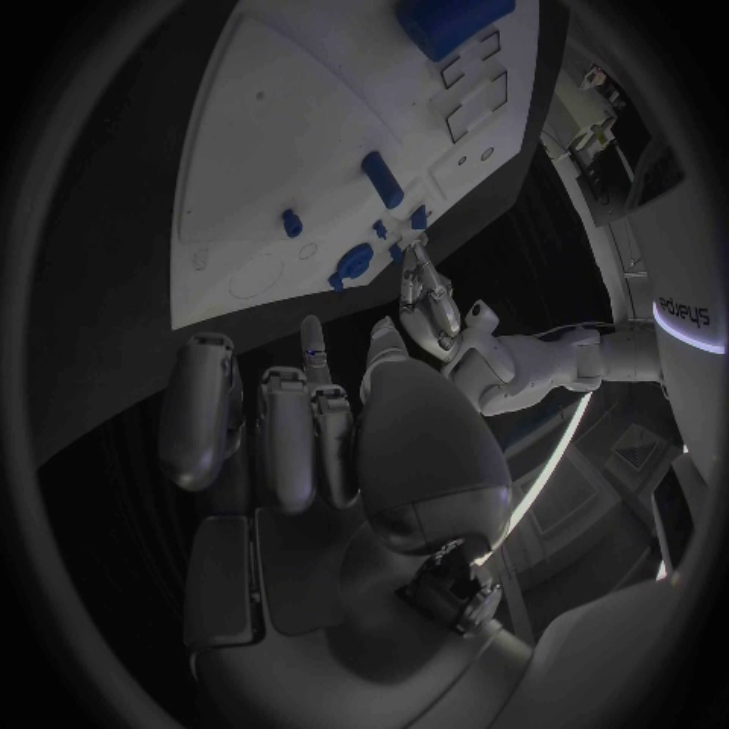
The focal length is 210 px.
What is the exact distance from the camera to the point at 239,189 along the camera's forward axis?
8.9cm

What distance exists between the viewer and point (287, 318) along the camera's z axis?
0.35 metres

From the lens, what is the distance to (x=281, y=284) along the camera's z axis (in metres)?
0.24

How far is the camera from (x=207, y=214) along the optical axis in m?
0.09

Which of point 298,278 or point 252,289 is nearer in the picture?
point 252,289

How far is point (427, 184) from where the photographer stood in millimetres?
213

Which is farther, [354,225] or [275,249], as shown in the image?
[354,225]

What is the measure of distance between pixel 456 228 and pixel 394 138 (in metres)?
0.42

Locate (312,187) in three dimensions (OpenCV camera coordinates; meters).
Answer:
(-0.035, -0.103, 0.125)

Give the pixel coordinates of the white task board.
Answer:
(290, 123)

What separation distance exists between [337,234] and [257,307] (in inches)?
5.27

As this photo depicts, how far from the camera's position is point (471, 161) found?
0.19m

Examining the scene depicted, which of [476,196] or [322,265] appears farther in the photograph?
[476,196]

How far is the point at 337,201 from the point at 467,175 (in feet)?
0.71

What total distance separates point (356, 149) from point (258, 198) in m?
0.07

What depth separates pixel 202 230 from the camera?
0.09 m

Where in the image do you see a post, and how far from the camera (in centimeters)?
[353, 263], 28.3 centimeters

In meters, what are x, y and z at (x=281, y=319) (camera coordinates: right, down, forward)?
(-0.138, -0.063, 0.342)

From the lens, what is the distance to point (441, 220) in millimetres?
359
